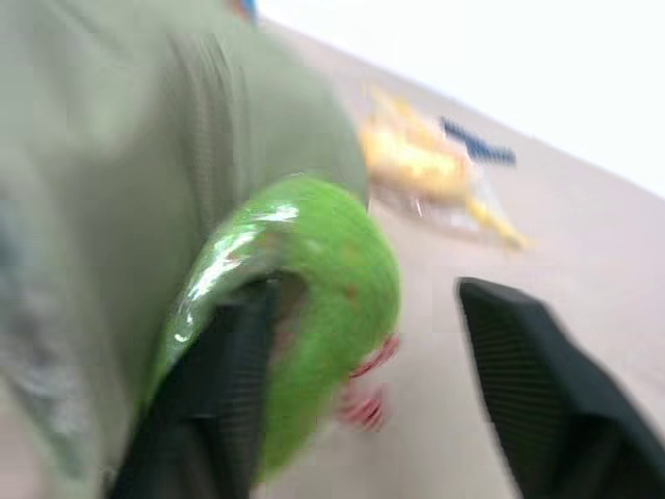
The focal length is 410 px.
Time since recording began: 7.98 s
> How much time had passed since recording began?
7.98 s
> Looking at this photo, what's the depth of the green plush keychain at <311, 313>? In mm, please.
Around 96 millimetres.
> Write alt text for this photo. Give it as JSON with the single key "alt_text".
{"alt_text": "Blurry close-up of a shiny green object with red marks between dark gripper jaws, beside grey-green fabric, with a yellow item in clear plastic behind."}
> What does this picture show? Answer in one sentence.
A blurry view past two dark gripper jaws shows a bright green object with red details next to grey-green fabric, with a yellow item in clear plastic and a dark blue item on a pale surface behind.
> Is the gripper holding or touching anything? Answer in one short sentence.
The left jaw seems to be touching the bright green object, but the jaws are open and not gripping it.
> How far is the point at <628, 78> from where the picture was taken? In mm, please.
Around 487 millimetres.
